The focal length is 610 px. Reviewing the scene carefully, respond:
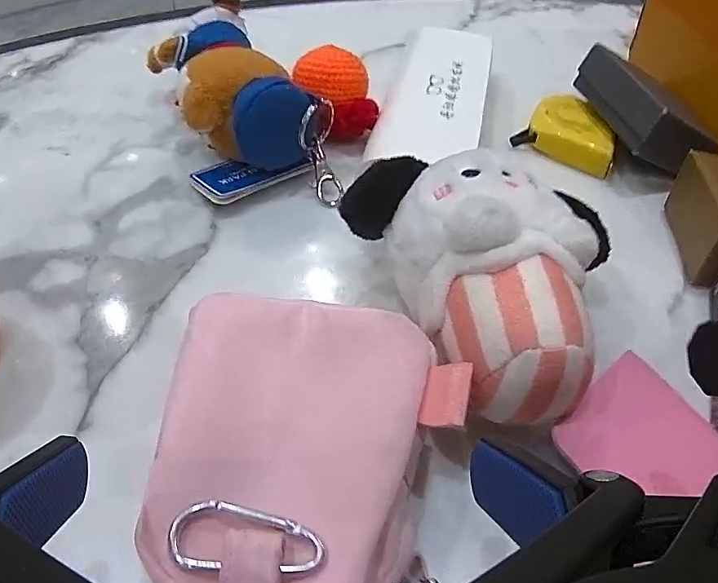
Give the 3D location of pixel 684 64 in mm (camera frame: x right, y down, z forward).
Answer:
(214, -144, 335)

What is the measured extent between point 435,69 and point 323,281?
0.16 meters

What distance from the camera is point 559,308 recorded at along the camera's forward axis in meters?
0.20

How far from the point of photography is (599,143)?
0.33m

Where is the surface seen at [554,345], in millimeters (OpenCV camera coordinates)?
(66, 18, 199)

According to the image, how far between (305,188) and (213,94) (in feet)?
0.23

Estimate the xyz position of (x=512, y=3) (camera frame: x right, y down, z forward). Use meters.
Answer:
(0.144, -0.257, 0.497)

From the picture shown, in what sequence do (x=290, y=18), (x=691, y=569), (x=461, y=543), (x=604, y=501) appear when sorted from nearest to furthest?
(x=691, y=569)
(x=604, y=501)
(x=461, y=543)
(x=290, y=18)

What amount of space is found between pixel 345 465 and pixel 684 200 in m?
0.24

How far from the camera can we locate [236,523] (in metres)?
0.17

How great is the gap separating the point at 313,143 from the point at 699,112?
0.25m

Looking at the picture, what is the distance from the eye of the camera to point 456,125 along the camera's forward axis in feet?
1.04

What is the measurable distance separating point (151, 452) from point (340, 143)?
0.673ft

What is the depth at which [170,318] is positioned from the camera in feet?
0.86

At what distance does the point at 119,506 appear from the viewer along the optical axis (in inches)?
8.12

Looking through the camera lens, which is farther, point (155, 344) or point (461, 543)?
point (155, 344)

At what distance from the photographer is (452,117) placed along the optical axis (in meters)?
0.32

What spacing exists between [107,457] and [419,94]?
249mm

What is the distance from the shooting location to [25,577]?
62mm

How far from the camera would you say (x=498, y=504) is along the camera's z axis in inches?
4.82

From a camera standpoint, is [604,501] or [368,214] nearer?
[604,501]

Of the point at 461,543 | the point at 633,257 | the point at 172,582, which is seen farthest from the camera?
the point at 633,257

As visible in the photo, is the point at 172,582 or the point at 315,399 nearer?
the point at 172,582
